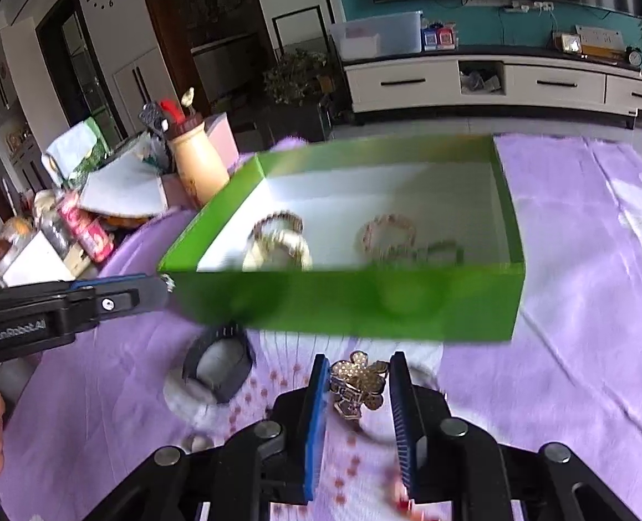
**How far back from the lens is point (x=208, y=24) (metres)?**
3.150

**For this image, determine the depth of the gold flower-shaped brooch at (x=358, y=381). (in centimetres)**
12.3

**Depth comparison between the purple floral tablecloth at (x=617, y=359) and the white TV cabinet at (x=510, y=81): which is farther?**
white TV cabinet

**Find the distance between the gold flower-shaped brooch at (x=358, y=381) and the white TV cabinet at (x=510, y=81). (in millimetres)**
1863

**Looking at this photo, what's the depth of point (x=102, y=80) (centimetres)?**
237.1

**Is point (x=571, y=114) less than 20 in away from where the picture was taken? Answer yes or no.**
No

